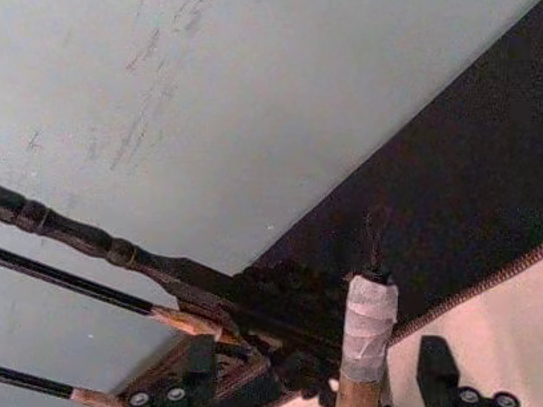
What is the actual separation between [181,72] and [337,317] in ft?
0.633

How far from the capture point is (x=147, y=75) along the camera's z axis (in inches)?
14.21

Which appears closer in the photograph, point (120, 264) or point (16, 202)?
point (16, 202)

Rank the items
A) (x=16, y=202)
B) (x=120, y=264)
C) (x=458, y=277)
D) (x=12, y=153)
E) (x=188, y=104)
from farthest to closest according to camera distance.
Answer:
(x=12, y=153) → (x=188, y=104) → (x=458, y=277) → (x=120, y=264) → (x=16, y=202)

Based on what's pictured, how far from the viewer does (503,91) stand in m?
0.304

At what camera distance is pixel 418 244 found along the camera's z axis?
318 millimetres

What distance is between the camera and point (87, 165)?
426 millimetres

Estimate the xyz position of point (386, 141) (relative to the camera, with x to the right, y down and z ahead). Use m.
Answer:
(0.089, -0.048, 0.400)

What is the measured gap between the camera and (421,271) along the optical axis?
307 millimetres

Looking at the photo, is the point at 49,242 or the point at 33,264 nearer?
the point at 33,264

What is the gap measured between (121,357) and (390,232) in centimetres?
45.7

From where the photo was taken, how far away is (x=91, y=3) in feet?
1.058

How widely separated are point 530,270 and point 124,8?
27.5cm

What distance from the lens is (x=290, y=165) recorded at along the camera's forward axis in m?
0.422

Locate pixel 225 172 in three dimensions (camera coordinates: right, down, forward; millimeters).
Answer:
(-37, -26, 429)

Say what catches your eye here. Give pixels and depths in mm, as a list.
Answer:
- handle (356,379): 160 mm

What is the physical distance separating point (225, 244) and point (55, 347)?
305mm

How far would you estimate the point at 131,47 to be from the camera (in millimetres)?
345
